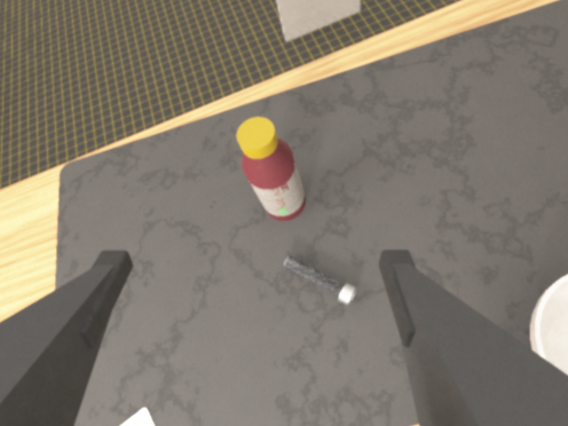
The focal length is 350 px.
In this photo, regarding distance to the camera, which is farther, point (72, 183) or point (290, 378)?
point (72, 183)

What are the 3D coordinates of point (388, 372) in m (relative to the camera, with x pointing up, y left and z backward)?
(-0.138, -0.091, -0.300)

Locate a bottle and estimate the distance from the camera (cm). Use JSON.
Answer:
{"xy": [270, 170], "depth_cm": 28.4}

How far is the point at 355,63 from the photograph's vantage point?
44.2 centimetres

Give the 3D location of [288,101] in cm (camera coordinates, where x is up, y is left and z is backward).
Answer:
(14.0, -0.5, -43.6)

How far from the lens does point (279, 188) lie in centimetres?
30.6

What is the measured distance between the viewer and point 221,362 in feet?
1.080

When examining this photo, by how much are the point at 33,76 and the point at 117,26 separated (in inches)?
20.90

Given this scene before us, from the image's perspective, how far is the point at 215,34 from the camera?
1772mm

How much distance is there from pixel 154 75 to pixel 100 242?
1.580 m

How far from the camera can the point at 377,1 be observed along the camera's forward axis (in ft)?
5.429

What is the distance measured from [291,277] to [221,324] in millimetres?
83

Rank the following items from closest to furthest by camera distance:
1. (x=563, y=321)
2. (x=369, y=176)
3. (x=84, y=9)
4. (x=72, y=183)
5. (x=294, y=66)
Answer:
(x=563, y=321) → (x=369, y=176) → (x=72, y=183) → (x=294, y=66) → (x=84, y=9)

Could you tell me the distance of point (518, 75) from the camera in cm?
39.1

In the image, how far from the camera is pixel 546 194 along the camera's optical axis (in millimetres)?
334

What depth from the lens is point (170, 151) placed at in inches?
17.30

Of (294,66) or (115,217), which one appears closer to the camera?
(115,217)

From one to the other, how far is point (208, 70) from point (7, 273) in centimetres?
147.9

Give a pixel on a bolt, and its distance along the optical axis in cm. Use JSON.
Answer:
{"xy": [322, 279], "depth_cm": 32.8}
